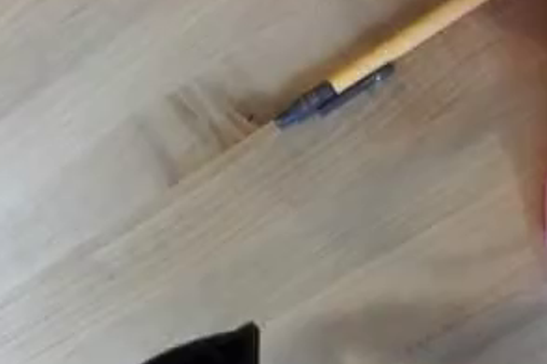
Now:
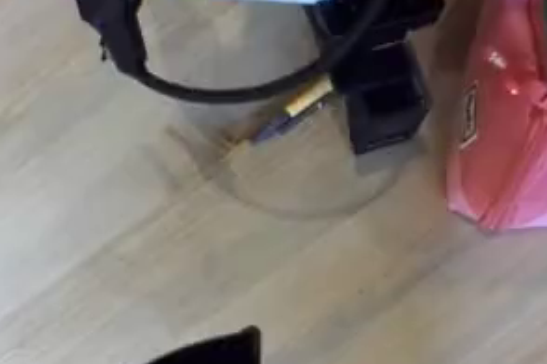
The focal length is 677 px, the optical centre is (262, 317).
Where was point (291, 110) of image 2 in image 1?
[336, 83]
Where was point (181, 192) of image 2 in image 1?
[182, 185]
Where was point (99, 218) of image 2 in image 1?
[74, 211]
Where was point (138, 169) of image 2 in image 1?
[128, 150]
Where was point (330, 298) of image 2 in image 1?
[366, 351]
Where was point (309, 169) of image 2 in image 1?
[355, 169]
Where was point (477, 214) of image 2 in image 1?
out of view
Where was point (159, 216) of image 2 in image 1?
[150, 215]
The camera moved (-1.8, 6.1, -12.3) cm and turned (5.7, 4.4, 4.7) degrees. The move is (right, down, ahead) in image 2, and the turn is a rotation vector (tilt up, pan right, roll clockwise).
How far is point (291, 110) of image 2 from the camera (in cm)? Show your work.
Same point in image 1: (336, 83)
Lens distortion: small
Corrected for the turn = (336, 83) rotated by (-5.7, -4.4, -4.7) degrees = (266, 154)
Disparity in y = 154 - 110 = 44 px
Pixels from centre = 154 - 317 = -163 px
Depth = (focal length · move down - pixels from centre · move ahead) / disparity = (677 · 6.1 - (-163) · (-12.3)) / 44 = (4129.7 - 2004.9) / 44 = 2124.8 / 44 = 48.3 cm
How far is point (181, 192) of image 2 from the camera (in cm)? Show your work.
Same point in image 1: (182, 185)
Lens distortion: small
Corrected for the turn = (182, 185) rotated by (-5.7, -4.4, -4.7) degrees = (122, 262)
Disparity in y = 262 - 192 = 70 px
Pixels from centre = 262 - 317 = -55 px
Depth = (focal length · move down - pixels from centre · move ahead) / disparity = (677 · 6.1 - (-55) · (-12.3)) / 70 = (4129.7 - 676.5) / 70 = 3453.2 / 70 = 49.3 cm
